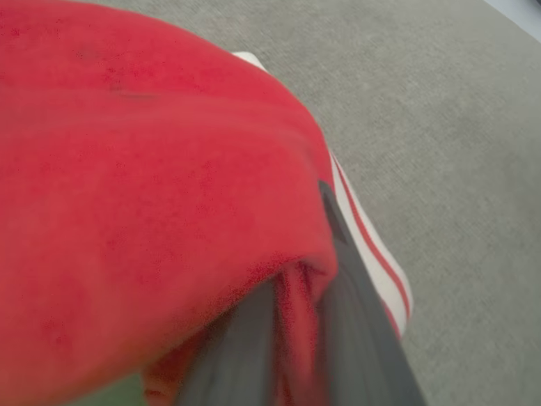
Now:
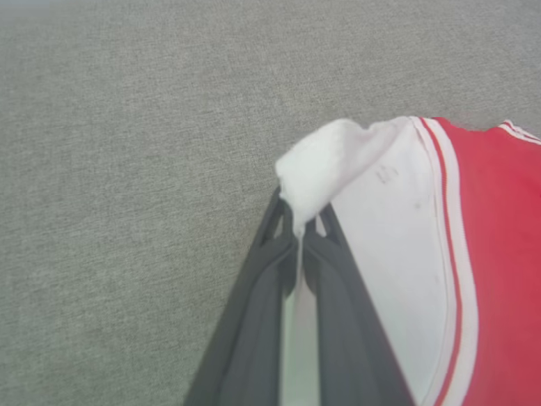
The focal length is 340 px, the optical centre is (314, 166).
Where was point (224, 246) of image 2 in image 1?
out of view
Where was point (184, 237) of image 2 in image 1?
out of view
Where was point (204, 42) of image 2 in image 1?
out of view
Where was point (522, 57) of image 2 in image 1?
out of view
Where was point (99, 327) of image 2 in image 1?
out of view
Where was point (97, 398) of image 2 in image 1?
out of view
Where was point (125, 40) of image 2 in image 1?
out of view
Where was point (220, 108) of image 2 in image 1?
out of view
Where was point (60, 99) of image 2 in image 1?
out of view
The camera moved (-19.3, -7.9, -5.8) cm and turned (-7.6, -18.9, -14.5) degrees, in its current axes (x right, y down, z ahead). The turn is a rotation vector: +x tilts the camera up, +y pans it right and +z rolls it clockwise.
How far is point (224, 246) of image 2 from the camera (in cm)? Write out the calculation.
Same point in image 1: out of view, so can't triangulate
Estimated depth ≈ 18.1 cm
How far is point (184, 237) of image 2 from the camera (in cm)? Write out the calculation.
Same point in image 1: out of view, so can't triangulate
Estimated depth ≈ 18.1 cm
